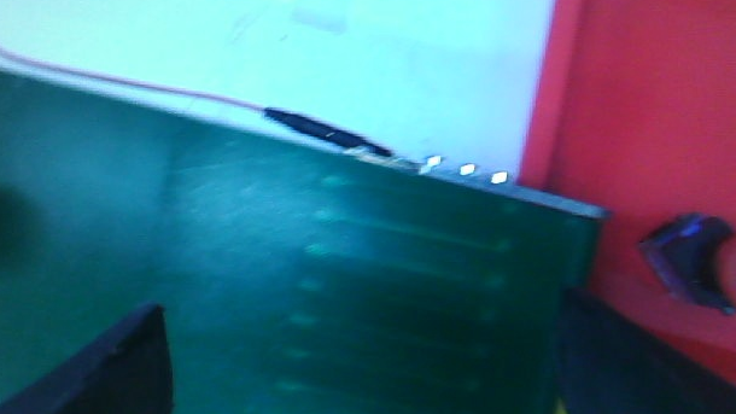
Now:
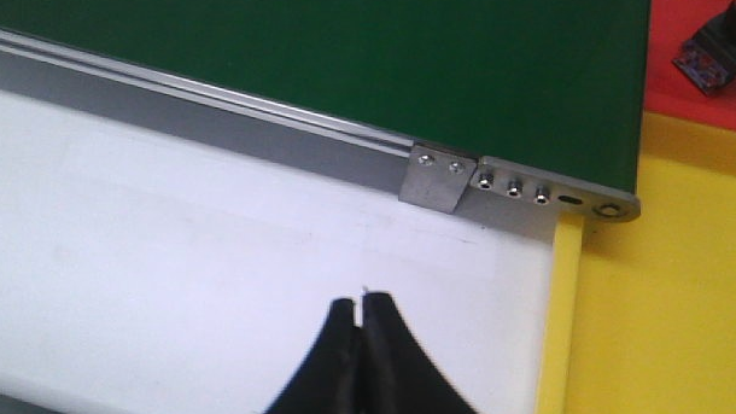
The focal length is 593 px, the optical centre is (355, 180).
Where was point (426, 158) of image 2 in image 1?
out of view
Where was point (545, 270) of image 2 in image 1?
out of view
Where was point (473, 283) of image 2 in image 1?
out of view
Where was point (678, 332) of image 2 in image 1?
out of view
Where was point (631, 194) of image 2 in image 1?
out of view
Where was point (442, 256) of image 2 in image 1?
out of view
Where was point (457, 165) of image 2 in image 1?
out of view
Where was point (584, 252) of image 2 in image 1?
out of view
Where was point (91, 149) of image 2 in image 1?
out of view
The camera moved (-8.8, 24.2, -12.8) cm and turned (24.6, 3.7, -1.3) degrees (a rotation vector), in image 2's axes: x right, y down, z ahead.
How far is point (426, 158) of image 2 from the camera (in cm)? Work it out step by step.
Same point in image 1: out of view, so can't triangulate
Estimated depth ~ 30.2 cm
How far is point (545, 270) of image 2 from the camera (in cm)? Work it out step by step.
Same point in image 1: out of view, so can't triangulate
Estimated depth ~ 34.2 cm
